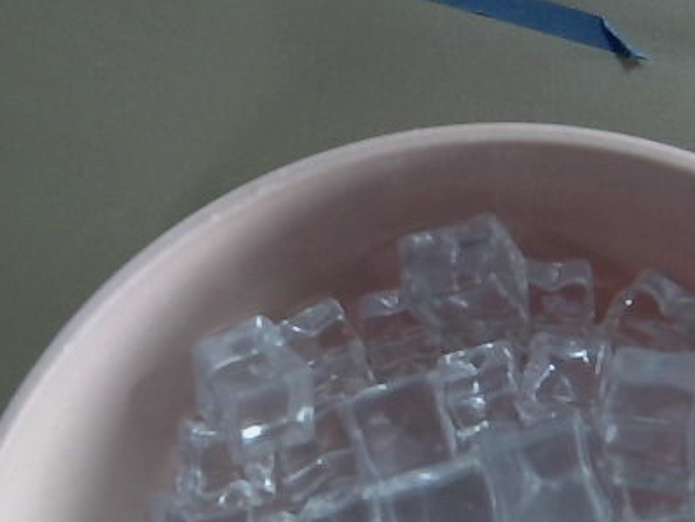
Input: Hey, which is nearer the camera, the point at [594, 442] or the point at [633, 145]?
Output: the point at [633, 145]
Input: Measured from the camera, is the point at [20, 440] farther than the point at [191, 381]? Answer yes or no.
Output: no
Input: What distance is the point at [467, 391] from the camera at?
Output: 184mm
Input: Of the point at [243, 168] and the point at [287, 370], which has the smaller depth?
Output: the point at [287, 370]
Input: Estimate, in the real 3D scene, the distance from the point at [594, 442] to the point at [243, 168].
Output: 142mm
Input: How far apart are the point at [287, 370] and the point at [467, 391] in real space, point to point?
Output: 42mm
